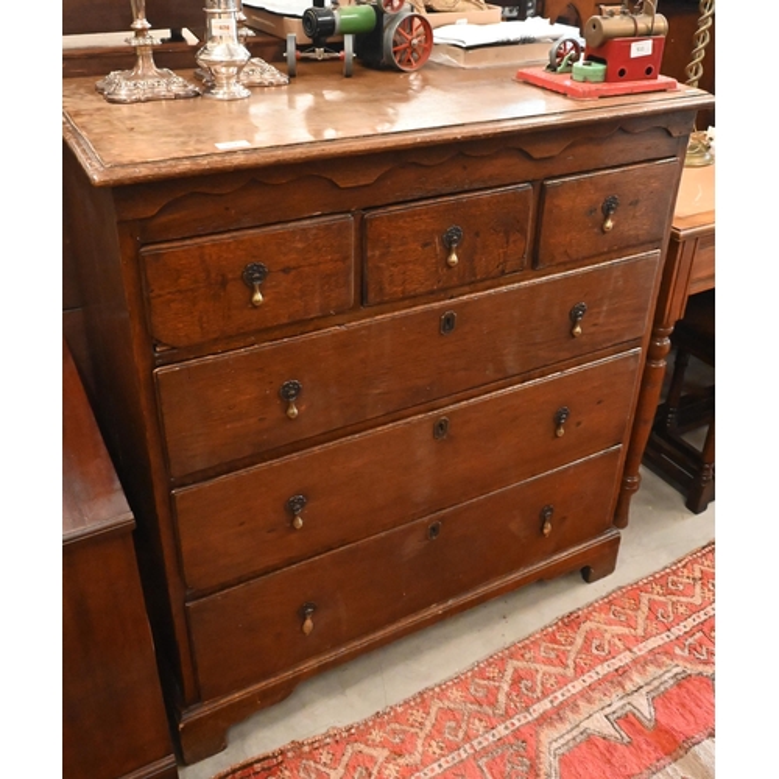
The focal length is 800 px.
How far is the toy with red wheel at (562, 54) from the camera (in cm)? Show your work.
Opposite edges: (548, 53), (582, 53)
Real size ≈ 6.2 cm
Size in the image = 582 - 548 = 34 px
Distance from the camera = focal length × real size / size in the image = 800 × 6.2 / 34 = 145.9 cm
